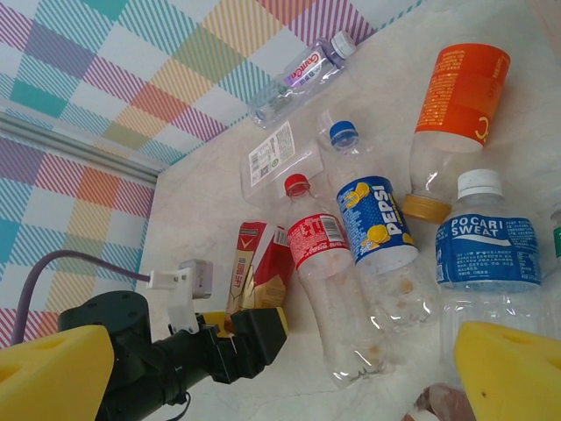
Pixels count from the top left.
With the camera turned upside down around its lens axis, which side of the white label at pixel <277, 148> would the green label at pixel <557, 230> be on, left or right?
left
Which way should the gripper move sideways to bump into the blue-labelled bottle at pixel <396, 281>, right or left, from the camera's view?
right
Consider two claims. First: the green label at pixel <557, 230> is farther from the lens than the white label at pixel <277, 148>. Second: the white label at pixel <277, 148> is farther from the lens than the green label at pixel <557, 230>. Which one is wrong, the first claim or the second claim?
the first claim
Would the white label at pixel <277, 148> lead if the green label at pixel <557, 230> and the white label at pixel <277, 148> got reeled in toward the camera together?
no
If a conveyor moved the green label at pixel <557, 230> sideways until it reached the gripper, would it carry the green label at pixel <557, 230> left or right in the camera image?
left
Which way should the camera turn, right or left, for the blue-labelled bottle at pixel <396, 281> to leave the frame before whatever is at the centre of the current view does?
left
